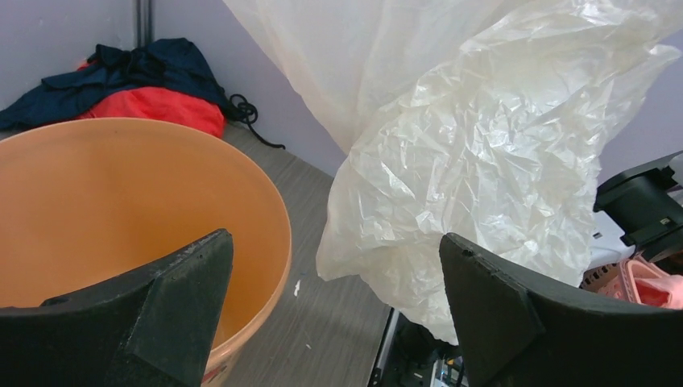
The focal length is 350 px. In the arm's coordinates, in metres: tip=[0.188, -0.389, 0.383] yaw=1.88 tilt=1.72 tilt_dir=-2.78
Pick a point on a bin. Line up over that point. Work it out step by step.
Bin: at (121, 201)
Spot straight below the gripper: below the picture
Offset right in the picture ≈ -0.171 m
Offset up in the picture ≈ 0.170 m
Picture right, in the arm's axes = (cos(yaw), sin(yaw)) = (cos(1.88), sin(1.88)) = (-0.304, 0.953)
Picture up, in the arm's axes = (-sin(yaw), cos(yaw)) = (-0.953, -0.304)
Move = offset right × picture right + offset up × picture up = -0.171 × (-0.304, 0.953) + 0.170 × (-0.953, -0.304) = (-0.110, -0.215) m
Target = tip + move = (0.188, -0.389) + (-0.110, -0.215) = (0.078, -0.604) m
Distance to move = √((-0.110)² + (-0.215)²) = 0.242 m
Lined up before the move (within 0.02 m)? 0.242 ≥ 0.02, so no
